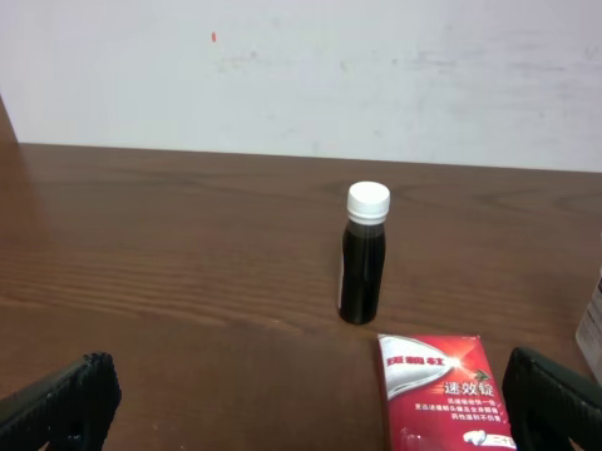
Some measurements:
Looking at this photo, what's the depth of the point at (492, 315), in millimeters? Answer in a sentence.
The point at (492, 315) has a depth from the camera of 343 millimeters.

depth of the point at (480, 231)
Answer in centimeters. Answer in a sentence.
The camera is separated from the point at (480, 231) by 45.3 centimeters.

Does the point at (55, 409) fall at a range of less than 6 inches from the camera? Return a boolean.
true

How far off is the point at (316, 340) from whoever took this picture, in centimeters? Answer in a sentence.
The point at (316, 340) lies at roughly 31.9 centimeters from the camera.

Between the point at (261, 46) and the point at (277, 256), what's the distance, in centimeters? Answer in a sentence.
As the crow flies, the point at (261, 46) to the point at (277, 256) is 30.6 centimeters.

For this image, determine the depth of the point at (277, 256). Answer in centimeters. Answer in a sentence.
The point at (277, 256) sits 41.2 centimeters from the camera.

